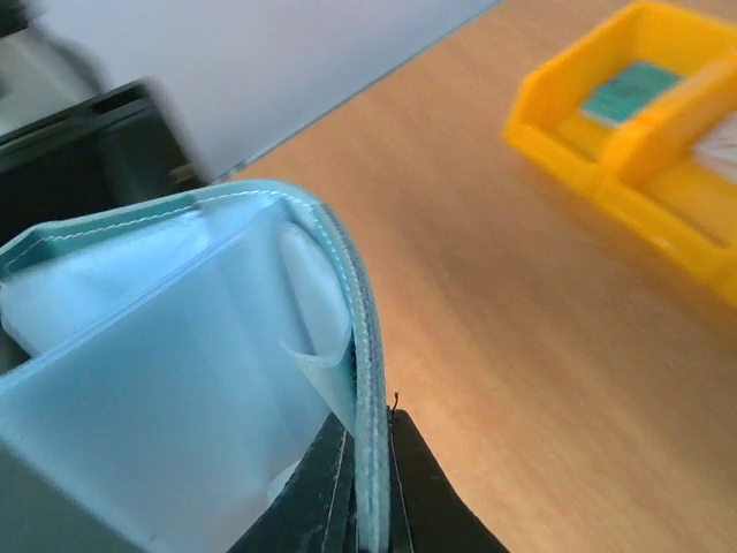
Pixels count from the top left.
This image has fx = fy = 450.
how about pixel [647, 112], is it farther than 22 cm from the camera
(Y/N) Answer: Y.
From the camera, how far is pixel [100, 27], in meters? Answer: Close to 0.533 m.
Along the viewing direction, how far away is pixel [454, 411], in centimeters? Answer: Roughly 38.1 cm.
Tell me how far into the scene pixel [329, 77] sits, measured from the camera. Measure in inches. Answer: Depth: 27.3 in.
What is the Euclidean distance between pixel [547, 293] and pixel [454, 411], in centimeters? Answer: About 13.4 cm apart.
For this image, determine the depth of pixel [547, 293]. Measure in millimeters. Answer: Approximately 404 mm.
